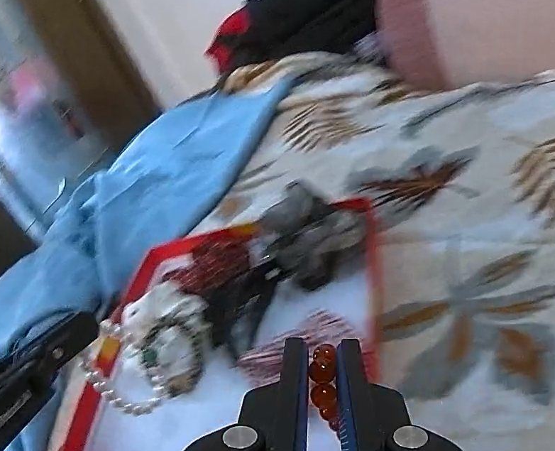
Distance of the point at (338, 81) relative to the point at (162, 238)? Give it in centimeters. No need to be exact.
Best guess: 39 centimeters.

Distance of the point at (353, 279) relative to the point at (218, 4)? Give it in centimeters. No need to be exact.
Best guess: 100 centimeters.

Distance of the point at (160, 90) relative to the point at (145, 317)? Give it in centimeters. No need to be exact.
Best guess: 113 centimeters.

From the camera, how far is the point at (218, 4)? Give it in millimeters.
It's roughly 1083 millimeters from the lens.

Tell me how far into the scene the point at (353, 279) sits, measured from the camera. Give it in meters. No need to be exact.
It's roughly 0.37 meters from the lens.

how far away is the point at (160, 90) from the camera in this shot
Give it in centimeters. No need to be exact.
The camera is 135 centimeters from the point at (160, 90).

